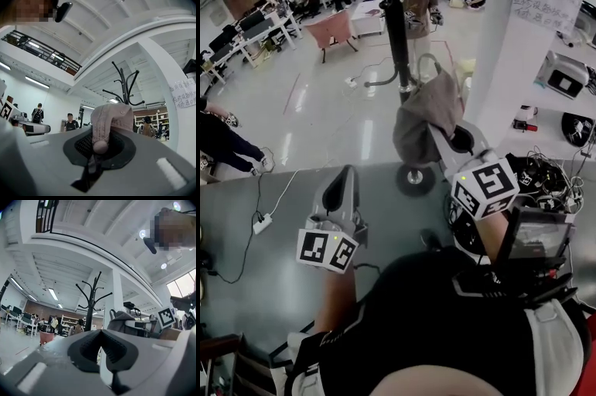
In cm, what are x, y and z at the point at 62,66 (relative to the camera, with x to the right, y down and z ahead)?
(-166.3, -144.2, 225.0)

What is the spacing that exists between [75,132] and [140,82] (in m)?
2.357

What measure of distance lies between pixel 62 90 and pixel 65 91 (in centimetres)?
19.1

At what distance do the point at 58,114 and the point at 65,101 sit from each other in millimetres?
775

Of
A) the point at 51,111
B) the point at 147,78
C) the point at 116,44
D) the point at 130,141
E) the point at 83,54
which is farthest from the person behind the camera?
the point at 83,54

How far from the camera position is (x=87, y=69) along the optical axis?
1.540m

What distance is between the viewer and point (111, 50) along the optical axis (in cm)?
99.7

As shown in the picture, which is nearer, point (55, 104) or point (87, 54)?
point (55, 104)

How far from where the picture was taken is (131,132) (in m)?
0.072

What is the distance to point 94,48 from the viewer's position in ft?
8.776

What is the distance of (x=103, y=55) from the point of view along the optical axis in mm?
1158

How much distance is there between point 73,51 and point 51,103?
394.3 centimetres

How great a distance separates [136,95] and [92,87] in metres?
2.156

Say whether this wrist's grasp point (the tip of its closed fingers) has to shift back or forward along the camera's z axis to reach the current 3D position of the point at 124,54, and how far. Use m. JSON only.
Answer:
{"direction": "forward", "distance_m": 0.725}

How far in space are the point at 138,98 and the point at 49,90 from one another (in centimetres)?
470.0

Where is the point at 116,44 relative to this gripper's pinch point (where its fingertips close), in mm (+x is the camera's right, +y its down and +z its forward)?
(353, -1140, 769)

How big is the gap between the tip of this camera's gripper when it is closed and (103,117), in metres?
0.024

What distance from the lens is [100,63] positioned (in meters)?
1.120

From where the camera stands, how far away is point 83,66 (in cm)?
166.5

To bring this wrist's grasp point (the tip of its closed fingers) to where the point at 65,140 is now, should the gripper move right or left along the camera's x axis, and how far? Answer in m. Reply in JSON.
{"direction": "left", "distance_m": 0.037}

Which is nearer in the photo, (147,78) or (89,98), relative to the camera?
(147,78)

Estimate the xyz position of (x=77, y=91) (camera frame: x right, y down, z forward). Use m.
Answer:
(-1.048, -0.340, 2.872)

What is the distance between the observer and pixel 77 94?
10.660 feet

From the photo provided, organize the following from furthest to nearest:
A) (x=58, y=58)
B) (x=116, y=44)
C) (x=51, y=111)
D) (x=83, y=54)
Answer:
1. (x=83, y=54)
2. (x=51, y=111)
3. (x=58, y=58)
4. (x=116, y=44)

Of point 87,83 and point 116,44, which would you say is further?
point 87,83

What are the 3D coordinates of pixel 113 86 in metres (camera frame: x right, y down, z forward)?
(0.616, -0.482, 2.224)

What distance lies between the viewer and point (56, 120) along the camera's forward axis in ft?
8.036
